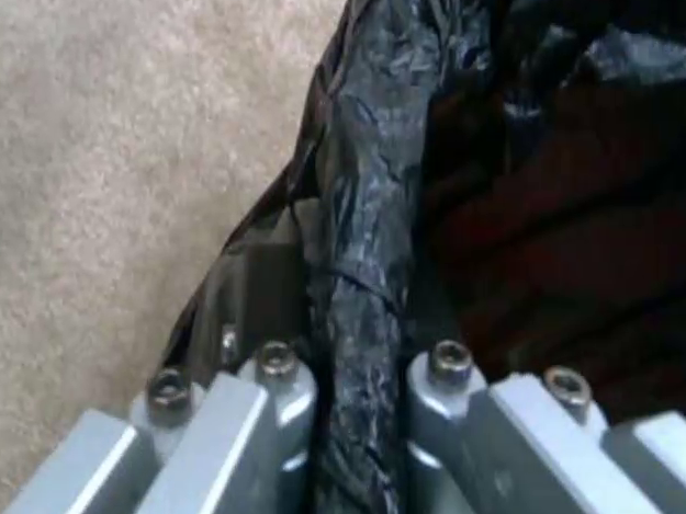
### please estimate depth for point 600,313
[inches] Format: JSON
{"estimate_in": 9.0}

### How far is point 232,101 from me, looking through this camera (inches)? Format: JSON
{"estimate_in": 16.3}

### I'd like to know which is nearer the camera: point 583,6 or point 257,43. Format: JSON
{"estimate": "point 583,6"}

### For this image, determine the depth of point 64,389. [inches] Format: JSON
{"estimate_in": 11.3}

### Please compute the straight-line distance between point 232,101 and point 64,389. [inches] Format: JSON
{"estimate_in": 8.2}

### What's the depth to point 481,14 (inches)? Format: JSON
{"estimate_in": 6.2}

